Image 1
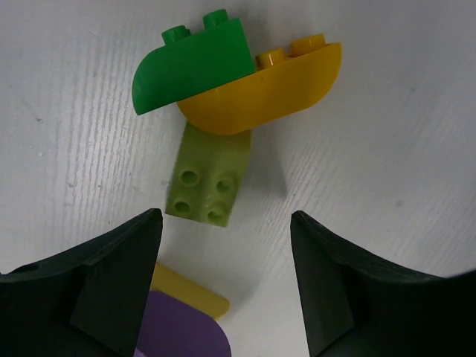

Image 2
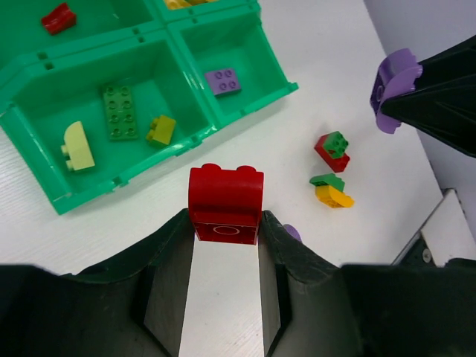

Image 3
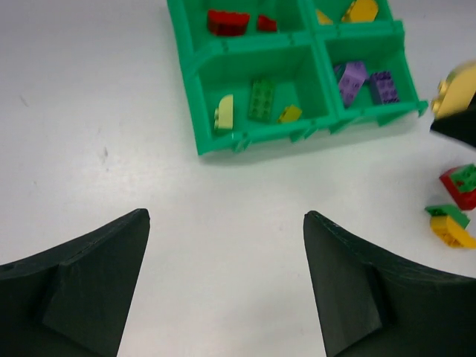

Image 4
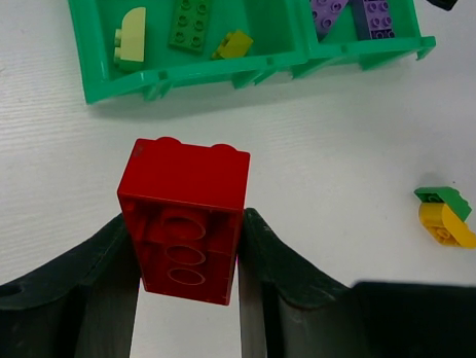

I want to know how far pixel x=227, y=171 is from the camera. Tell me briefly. 10.4 cm from the camera.
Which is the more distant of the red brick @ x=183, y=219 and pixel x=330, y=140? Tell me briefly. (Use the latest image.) Pixel x=330, y=140, I'd say.
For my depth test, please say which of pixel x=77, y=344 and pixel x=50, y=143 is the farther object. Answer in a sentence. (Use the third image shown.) The farther one is pixel x=50, y=143.
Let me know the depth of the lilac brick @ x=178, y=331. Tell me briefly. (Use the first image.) Estimated at 14.9 cm.
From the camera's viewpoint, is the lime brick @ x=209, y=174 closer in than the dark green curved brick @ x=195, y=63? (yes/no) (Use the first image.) no
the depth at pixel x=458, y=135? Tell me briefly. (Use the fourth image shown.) Maybe 49.2 cm.
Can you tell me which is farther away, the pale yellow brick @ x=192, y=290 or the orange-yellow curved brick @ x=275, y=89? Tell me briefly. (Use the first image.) The pale yellow brick, I'd say.
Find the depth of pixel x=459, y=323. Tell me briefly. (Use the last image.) Looks like 3.4 cm.
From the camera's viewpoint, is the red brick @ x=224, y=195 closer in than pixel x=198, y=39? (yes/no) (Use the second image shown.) yes
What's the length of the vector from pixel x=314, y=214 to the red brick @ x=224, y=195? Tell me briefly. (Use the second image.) roughly 38.8 cm
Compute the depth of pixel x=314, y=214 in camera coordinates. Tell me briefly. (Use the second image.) Somewhere near 48.1 cm.
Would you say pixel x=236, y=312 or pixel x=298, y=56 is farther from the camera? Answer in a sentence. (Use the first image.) It's pixel x=236, y=312.
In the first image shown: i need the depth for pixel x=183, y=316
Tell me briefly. Roughly 15.8 cm.
